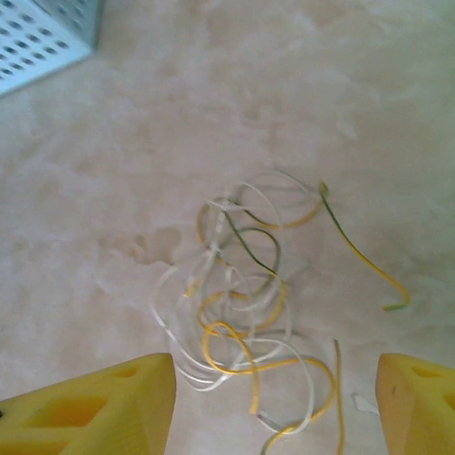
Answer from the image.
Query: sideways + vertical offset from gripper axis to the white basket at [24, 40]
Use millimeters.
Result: 215 mm to the left; 83 mm up
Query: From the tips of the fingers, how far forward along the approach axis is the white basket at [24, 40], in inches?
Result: About 11.4 in
